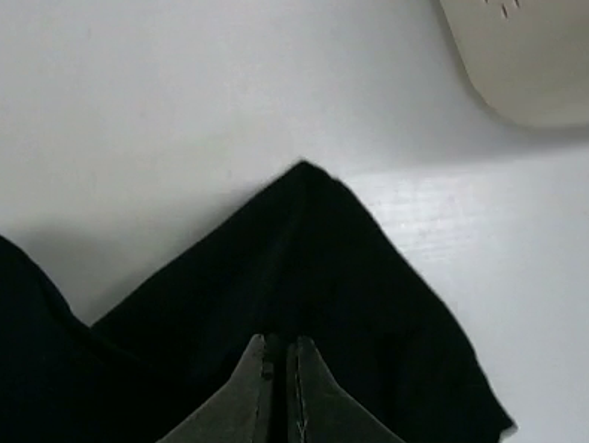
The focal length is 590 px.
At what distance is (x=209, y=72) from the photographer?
0.936 ft

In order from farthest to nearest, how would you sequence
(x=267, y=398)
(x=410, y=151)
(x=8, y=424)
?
(x=410, y=151) > (x=8, y=424) > (x=267, y=398)

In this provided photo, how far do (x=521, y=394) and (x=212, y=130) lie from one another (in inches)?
7.92

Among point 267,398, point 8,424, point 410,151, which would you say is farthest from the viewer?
point 410,151

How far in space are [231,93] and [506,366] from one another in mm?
191

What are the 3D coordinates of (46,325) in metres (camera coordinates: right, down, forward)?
(-0.111, 0.047, 0.259)

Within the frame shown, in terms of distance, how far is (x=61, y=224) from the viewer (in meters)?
0.274

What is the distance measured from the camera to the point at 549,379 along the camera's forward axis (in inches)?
11.56

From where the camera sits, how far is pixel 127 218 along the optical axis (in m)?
0.278

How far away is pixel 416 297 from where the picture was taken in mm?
278

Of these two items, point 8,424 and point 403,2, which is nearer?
point 8,424

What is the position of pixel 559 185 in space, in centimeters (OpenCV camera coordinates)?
(13.4, -1.8, 30.0)

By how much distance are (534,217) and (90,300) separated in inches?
8.73

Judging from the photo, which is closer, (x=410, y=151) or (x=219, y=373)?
(x=219, y=373)

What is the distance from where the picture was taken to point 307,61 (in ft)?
0.953

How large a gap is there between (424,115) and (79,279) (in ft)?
0.604

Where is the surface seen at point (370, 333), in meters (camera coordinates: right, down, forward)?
(0.035, 0.052, 0.270)

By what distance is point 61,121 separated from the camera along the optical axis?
27.7 cm

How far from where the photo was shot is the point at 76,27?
0.920 ft

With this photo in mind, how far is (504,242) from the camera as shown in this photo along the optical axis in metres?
0.295

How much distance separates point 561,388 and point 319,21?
22.0 cm

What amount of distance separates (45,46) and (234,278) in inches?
5.57
